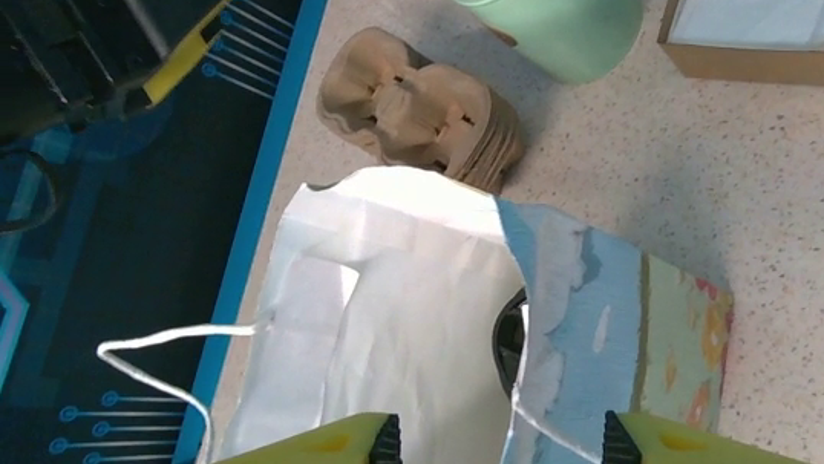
Is it true that the green cup is anywhere but the left half of the image?
Yes.

If a printed copy of the photo were rotated by 180 degrees twice, where would the green cup be, right or left?
Right.

